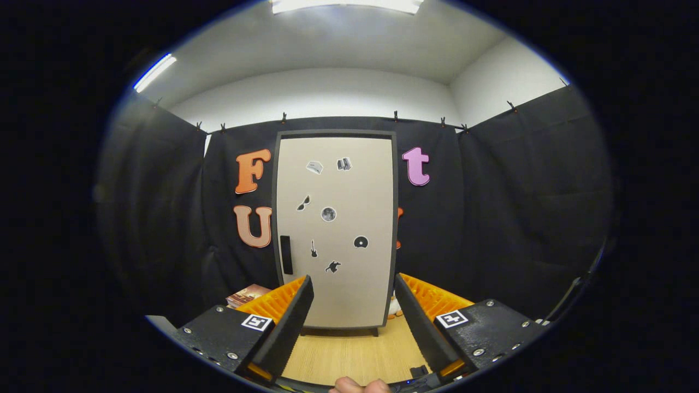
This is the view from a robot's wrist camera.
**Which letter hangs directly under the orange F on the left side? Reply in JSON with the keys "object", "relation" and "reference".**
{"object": "letter U", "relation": "under", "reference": "orange letter F"}

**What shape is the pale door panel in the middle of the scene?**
It is a tall upright rectangle.

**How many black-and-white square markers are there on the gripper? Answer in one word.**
Two

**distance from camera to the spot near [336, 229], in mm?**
433 mm

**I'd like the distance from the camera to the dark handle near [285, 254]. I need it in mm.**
412 mm

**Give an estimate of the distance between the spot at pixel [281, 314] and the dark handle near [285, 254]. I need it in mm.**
360 mm

